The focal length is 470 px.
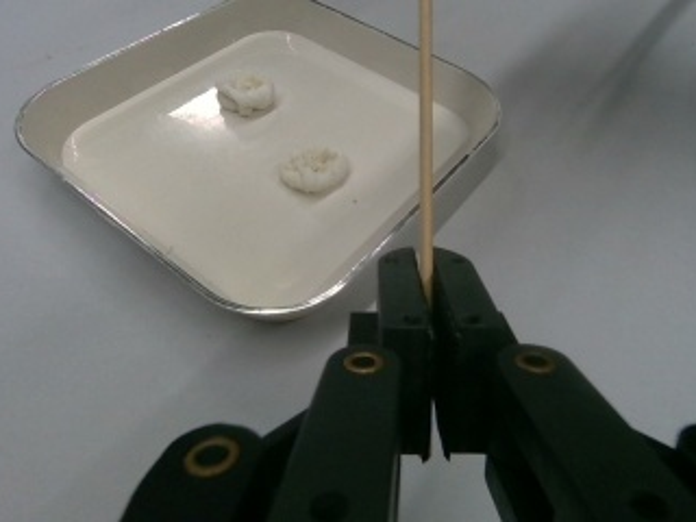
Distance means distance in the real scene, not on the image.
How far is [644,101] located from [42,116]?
0.276m

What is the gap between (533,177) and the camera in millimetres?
199

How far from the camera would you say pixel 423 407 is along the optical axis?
0.256ft

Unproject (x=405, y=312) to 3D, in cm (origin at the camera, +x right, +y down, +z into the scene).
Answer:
(1.0, 0.9, 8.1)

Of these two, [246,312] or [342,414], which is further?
[246,312]

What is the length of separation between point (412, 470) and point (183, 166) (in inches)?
5.62

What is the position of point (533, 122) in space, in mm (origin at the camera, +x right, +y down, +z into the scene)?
(89, -66, 220)

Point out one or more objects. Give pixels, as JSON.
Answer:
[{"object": "thin wooden skewer", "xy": [427, 131]}, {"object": "tray", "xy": [127, 218]}]

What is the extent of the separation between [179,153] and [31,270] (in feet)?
0.228

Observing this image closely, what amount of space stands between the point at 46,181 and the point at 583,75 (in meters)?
0.259

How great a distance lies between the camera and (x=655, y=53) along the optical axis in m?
0.259

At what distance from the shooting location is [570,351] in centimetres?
15.3

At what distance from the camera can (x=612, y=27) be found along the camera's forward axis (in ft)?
0.901

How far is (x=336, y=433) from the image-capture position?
0.187 feet

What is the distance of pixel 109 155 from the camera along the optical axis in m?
0.196

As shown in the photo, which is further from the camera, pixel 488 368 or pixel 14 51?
pixel 14 51

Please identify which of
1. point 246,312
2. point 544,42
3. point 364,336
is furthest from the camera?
point 544,42

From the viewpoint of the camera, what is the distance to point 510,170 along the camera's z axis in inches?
7.91
